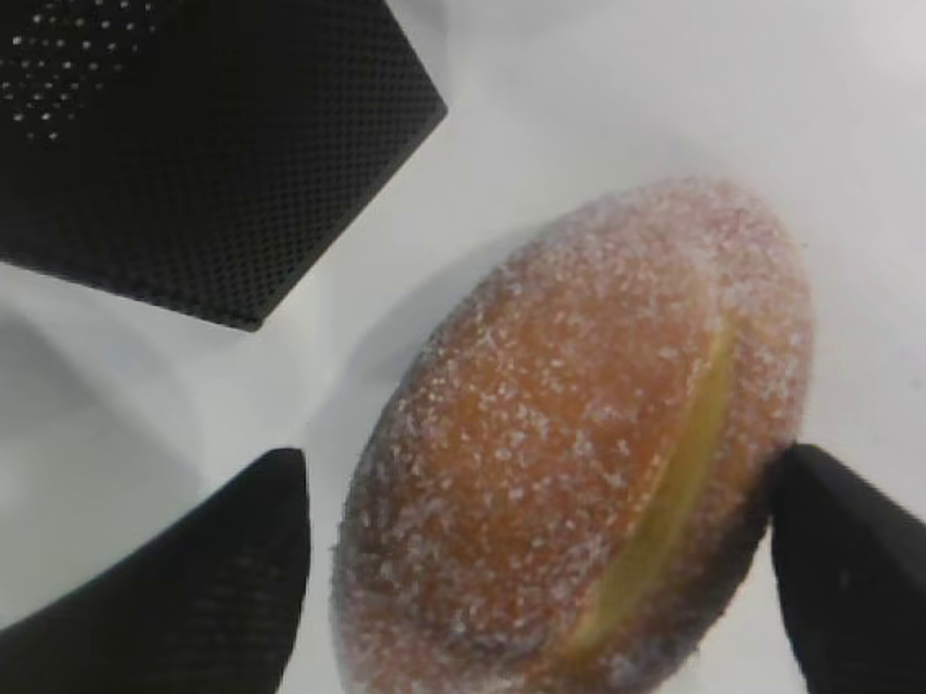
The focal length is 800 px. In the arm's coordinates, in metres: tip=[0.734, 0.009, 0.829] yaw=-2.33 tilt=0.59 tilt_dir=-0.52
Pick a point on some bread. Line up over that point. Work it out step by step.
Bread: at (550, 531)
Where the gripper would land: (539, 502)
Gap right in the picture ≈ 0.003 m
Gap up in the picture ≈ -0.003 m
Picture right, in the arm's axes = (cos(yaw), sin(yaw)) = (cos(-2.33), sin(-2.33)) = (-0.688, -0.725)
Picture up, in the arm's axes = (-sin(yaw), cos(yaw)) = (0.725, -0.688)
Move = gap right × picture right + gap up × picture up = 0.003 × (-0.688, -0.725) + (-0.003) × (0.725, -0.688) = (-0.004, 0.000) m
Goal = tip + move = (0.734, 0.009) + (-0.004, 0.000) = (0.730, 0.009) m
Distance to move = √((-0.004)² + 0.000²) = 0.004 m
Lined up already (within 0.02 m)? 0.004 < 0.02, so yes
